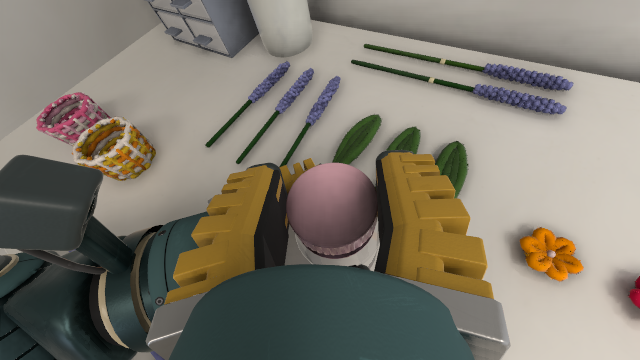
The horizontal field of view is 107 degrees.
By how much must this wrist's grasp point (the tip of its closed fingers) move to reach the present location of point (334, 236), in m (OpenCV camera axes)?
(0.002, 0.019, -0.006)

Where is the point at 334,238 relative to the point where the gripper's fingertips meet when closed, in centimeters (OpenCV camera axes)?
(0.2, 2.0, -0.7)

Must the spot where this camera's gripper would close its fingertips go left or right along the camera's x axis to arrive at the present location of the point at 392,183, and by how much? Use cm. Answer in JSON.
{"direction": "right", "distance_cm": 2.3}

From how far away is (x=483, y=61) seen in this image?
0.28 m

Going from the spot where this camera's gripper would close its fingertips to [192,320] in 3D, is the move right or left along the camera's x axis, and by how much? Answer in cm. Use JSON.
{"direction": "left", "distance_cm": 3.0}

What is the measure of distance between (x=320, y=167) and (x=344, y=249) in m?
0.04

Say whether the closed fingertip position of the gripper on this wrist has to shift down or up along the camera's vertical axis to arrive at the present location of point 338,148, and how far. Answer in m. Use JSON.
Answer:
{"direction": "up", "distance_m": 0.039}

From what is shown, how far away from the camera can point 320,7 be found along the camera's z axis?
378mm

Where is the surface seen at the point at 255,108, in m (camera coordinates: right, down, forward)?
(-0.082, -0.091, 0.304)

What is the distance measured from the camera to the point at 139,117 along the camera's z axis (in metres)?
0.33

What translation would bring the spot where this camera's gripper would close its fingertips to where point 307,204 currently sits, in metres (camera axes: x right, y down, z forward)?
(-0.011, 0.005, 0.004)

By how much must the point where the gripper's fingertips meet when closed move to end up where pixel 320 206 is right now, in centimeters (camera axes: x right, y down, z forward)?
(-0.4, 0.6, 0.2)

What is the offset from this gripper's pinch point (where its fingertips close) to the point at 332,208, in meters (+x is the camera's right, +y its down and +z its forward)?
(0.002, 0.007, 0.001)

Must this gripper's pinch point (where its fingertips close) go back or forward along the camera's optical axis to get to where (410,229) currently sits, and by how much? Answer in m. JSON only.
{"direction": "back", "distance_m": 0.047}

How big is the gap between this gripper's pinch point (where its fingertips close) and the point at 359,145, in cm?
12.9

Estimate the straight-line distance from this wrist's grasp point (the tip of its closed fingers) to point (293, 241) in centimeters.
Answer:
10.9

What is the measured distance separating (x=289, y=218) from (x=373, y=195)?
44mm

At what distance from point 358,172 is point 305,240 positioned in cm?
4.5

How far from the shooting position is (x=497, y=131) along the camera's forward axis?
0.763 feet

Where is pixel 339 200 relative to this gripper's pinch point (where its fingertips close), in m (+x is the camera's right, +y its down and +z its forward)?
(0.005, 0.003, 0.002)
